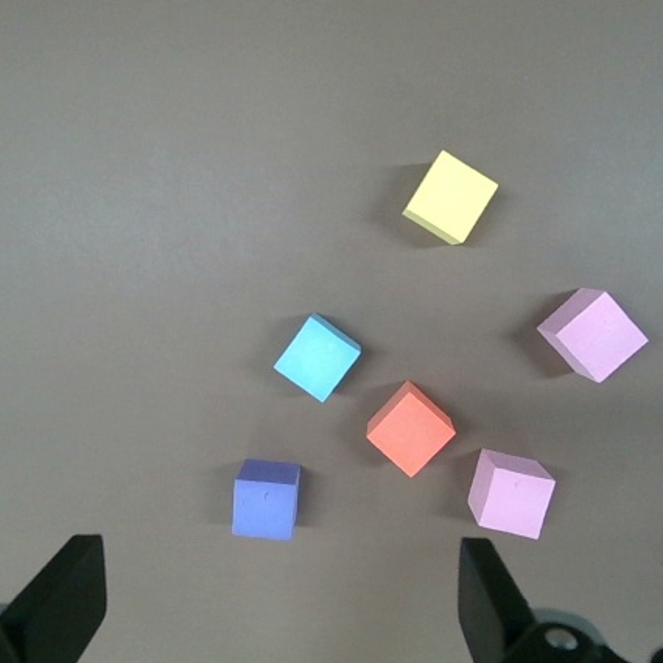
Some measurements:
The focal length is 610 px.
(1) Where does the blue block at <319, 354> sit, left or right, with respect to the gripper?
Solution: For the blue block at <319, 354>, it's right.
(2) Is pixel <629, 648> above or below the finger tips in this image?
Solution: Pixel <629, 648> appears below the finger tips in the image.
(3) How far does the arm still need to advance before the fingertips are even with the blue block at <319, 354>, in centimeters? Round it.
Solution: Around 41 centimeters forward.
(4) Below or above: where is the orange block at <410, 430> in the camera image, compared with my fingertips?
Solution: The orange block at <410, 430> appears above the fingertips in the camera image.
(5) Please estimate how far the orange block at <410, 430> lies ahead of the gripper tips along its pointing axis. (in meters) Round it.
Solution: Approx. 0.41 meters.
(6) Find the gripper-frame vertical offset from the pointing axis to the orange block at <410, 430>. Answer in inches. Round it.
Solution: The gripper should go 2 inches down.
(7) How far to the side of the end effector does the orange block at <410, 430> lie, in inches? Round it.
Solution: Close to 4 inches right.
